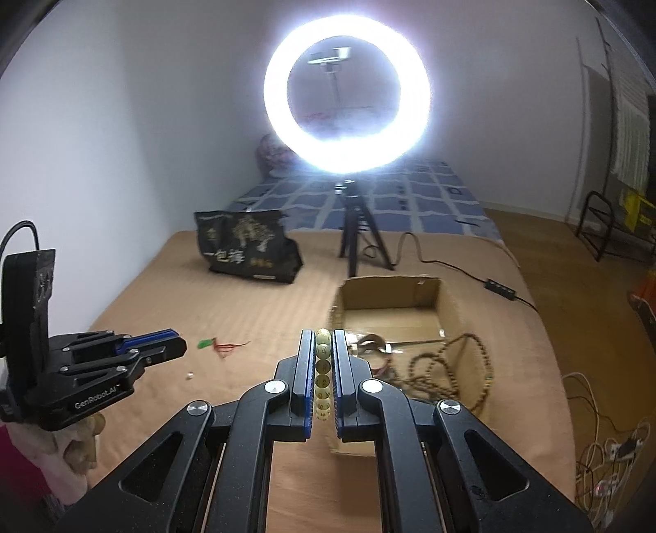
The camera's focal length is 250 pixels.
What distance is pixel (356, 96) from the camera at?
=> ~118.9 centimeters
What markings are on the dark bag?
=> The dark bag has gold-coloured markings that look like written characters.
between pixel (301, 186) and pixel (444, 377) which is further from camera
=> pixel (301, 186)
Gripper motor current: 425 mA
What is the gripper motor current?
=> The gripper motor current is 425 mA.
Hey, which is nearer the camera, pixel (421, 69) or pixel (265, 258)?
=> pixel (421, 69)
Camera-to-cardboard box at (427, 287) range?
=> ~38.0 centimeters
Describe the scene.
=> A gripper holds a strand of pale beads above a table or bed covered with a tan cloth, with an open cardboard box holding a brown beaded strand just beyond it. A bright ring light on a black tripod stands behind the box, next to a dark bag with gold markings. In the background are a blue patterned bed cover, white walls and a tangle of cables on the brown floor.
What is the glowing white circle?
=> It is a ring light that is switched on.
